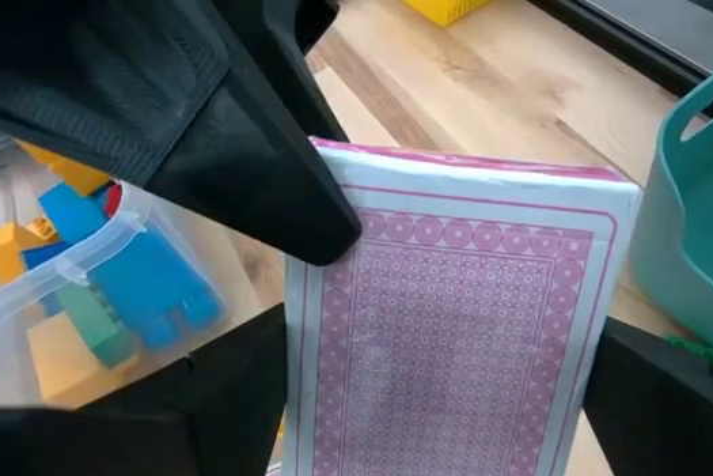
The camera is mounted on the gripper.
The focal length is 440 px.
A rangefinder aimed at the pink-white card at [447, 324] accidentally measured the yellow block at [79, 177] instead. Is the resulting reading for the pink-white card at [447, 324] too low or too high? too high
If this photo is mirrored horizontally, which side of the yellow block at [79, 177] will the pink-white card at [447, 324] be on, right or left? left
Does reaching the pink-white card at [447, 324] with the camera take a longer move than reaching the blue block at [72, 211]? no
From the camera's view, the space between the blue block at [72, 211] and the pink-white card at [447, 324] lies on which side of the blue block at [72, 211], left or right? right
If something struck the blue block at [72, 211] on its left as seen in the photo, would the blue block at [72, 211] move toward the middle or the edge of the frame? the middle
